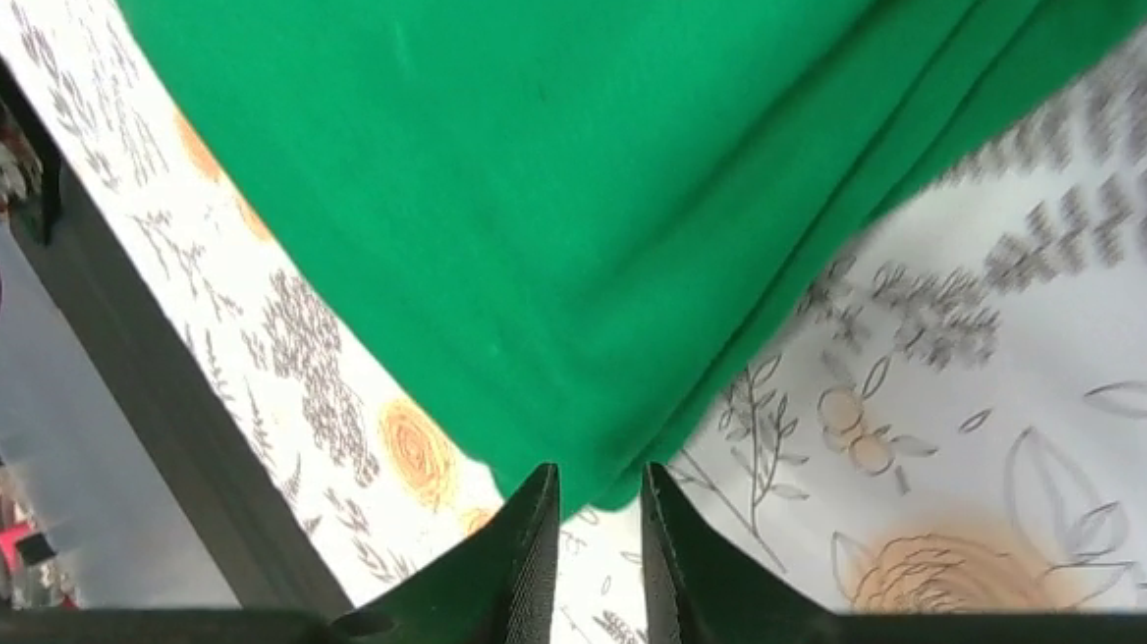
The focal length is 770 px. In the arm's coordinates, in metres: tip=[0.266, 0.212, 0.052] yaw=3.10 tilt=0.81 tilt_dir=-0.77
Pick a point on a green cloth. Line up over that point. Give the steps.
Green cloth: pixel (562, 144)
Going straight down, the gripper lands at: (676, 432)
Error right in the image ~ -0.015 m
Error up in the image ~ 0.060 m
Image right, in the arm's axes = (cos(yaw), sin(yaw)) = (cos(3.10), sin(3.10)) = (-0.999, 0.042)
Image up, in the arm's axes = (-sin(yaw), cos(yaw)) = (-0.042, -0.999)
Move = error right * image right + error up * image up = -0.015 * (-0.999, 0.042) + 0.060 * (-0.042, -0.999) = (0.012, -0.061) m
Goal = tip + move = (0.266, 0.212) + (0.012, -0.061) = (0.278, 0.151) m
Distance to move = sqrt(0.012**2 + (-0.061)**2) = 0.062 m
Already lined up (within 0.02 m)? 0.062 >= 0.02, so no
